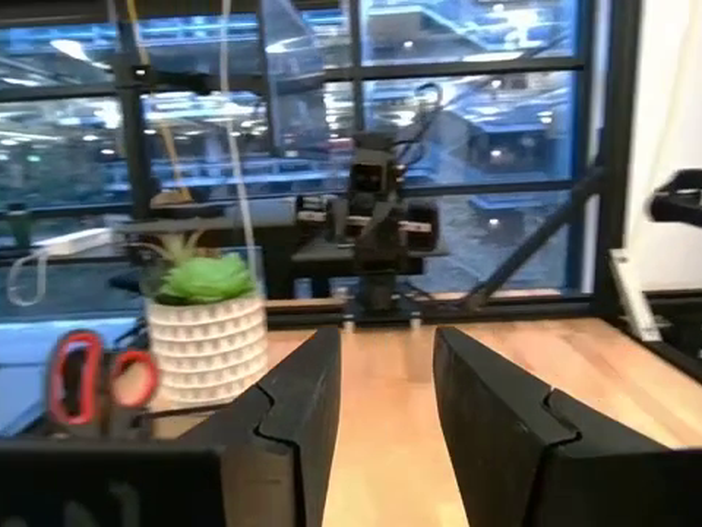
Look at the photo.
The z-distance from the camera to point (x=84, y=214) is 3105 millimeters.
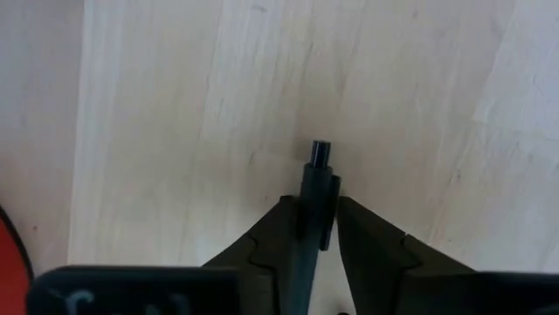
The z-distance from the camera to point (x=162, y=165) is 101 millimeters.
